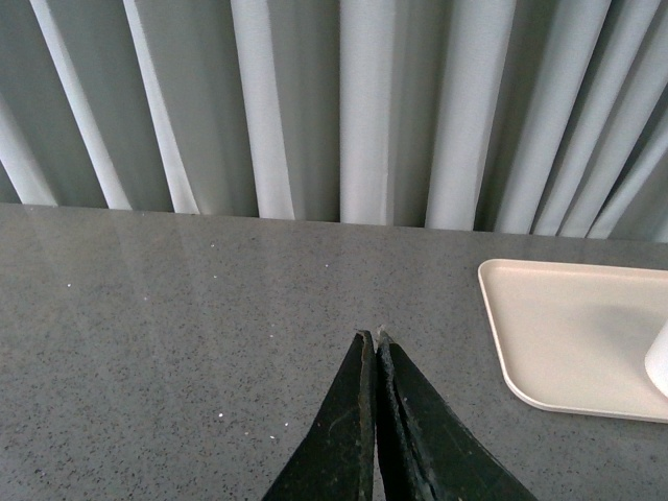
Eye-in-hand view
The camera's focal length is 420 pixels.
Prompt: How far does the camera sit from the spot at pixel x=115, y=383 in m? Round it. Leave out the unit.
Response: 0.39

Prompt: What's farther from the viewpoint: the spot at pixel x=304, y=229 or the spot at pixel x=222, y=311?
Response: spot at pixel x=304, y=229

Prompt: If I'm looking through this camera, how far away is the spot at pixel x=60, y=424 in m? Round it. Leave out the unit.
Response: 0.35

